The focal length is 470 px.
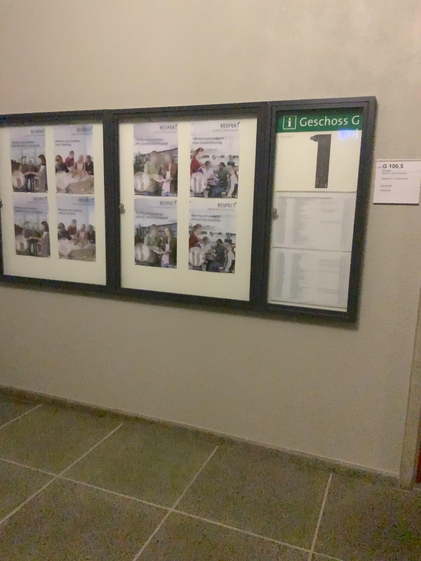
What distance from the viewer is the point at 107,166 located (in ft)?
9.46

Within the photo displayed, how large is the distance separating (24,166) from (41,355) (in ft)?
4.35

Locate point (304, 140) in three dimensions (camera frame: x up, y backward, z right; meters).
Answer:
(0.70, -2.45, 0.50)

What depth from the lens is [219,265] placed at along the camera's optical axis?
9.01ft

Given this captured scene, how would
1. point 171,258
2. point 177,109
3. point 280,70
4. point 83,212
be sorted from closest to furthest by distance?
point 280,70 < point 177,109 < point 171,258 < point 83,212

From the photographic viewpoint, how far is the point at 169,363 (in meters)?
2.98

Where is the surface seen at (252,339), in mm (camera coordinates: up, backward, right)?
(-382, -2738, 249)

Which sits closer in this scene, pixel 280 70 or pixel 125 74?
pixel 280 70

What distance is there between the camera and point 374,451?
2.55 m

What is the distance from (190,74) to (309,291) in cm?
138

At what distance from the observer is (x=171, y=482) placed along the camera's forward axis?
96.9 inches

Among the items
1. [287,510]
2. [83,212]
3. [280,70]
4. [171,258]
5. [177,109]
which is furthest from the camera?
[83,212]

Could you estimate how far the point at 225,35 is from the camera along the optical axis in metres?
2.53

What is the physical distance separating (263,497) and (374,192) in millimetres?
1635

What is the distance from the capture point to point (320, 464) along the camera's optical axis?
8.67 ft

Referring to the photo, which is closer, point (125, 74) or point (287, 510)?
point (287, 510)

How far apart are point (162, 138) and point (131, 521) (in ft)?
6.68

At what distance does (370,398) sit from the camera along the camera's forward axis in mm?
2521

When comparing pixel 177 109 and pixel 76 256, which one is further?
pixel 76 256

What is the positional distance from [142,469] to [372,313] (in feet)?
4.93

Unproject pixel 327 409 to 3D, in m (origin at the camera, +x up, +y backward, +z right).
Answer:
(-0.76, -2.62, 0.66)

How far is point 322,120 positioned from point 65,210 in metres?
1.72

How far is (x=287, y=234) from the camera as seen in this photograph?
2562 mm
